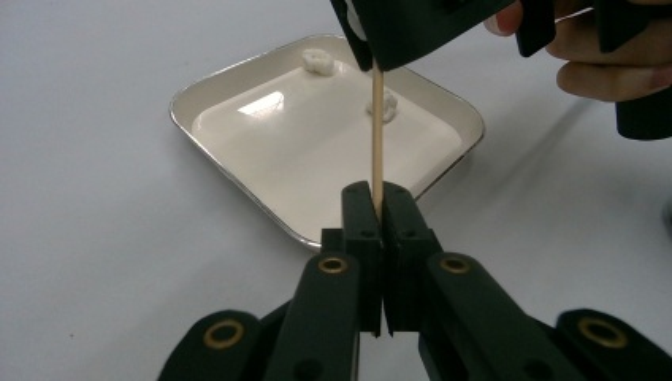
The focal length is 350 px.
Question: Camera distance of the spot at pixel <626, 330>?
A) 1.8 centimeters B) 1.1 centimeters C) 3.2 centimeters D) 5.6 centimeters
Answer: D

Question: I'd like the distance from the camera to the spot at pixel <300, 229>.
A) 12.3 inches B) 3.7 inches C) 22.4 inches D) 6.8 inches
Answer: D

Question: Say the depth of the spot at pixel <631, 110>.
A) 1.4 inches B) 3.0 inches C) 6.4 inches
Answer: C

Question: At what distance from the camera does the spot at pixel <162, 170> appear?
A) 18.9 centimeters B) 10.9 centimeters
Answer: A

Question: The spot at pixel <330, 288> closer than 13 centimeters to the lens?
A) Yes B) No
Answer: A

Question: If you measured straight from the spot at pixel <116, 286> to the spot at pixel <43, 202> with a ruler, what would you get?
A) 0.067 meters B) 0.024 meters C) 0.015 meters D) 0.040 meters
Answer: A

